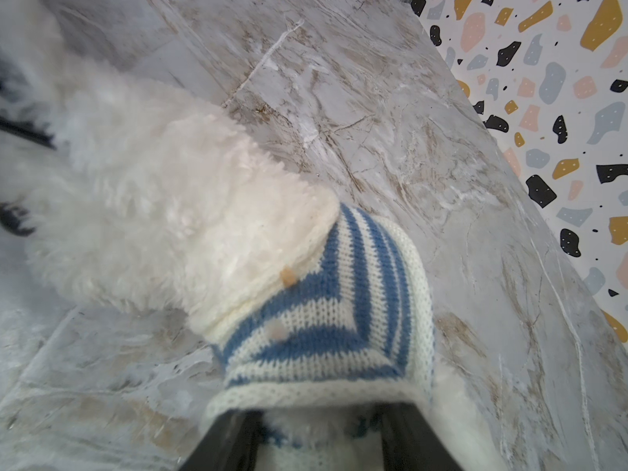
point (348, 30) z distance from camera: 441 mm.
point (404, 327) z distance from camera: 97 mm.
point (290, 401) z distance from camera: 72 mm.
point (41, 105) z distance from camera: 80 mm.
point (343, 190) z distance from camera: 291 mm.
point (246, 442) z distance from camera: 73 mm.
